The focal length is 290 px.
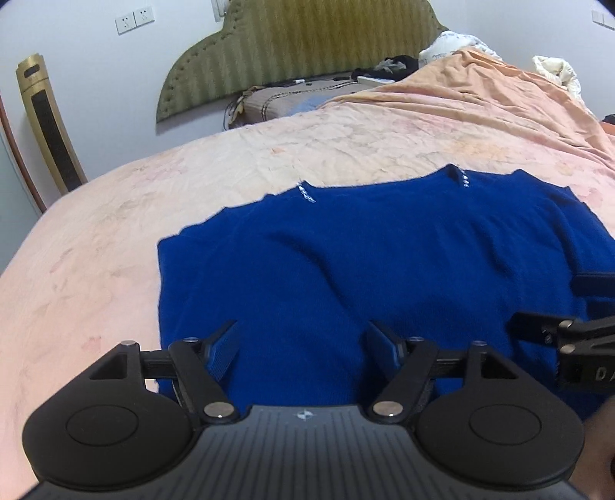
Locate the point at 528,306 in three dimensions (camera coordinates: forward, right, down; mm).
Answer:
(145, 149, 34)

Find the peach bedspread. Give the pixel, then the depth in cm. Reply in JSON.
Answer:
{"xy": [115, 239], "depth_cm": 30.4}

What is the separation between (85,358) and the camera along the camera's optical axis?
17.7 centimetres

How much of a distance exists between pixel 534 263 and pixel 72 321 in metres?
0.409

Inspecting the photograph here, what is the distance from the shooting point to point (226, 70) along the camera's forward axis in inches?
42.36

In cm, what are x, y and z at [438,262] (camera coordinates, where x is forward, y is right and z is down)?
(19.5, 9.9, 0.5)

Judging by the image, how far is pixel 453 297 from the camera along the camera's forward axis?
16.5 cm

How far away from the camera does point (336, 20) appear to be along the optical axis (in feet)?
3.643

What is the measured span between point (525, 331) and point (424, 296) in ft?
0.235

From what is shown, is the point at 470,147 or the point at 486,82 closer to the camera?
the point at 470,147

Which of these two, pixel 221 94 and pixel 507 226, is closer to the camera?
pixel 507 226

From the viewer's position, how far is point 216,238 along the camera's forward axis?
255 millimetres

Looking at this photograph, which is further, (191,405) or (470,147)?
(470,147)

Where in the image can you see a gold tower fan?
[50, 127]

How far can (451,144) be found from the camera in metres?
0.368

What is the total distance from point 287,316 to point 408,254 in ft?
0.334

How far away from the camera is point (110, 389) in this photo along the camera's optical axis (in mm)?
58

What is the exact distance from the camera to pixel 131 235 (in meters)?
0.303

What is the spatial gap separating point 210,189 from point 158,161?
0.782 feet

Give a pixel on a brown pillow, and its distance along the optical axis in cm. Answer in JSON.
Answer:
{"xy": [292, 100], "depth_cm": 85.5}
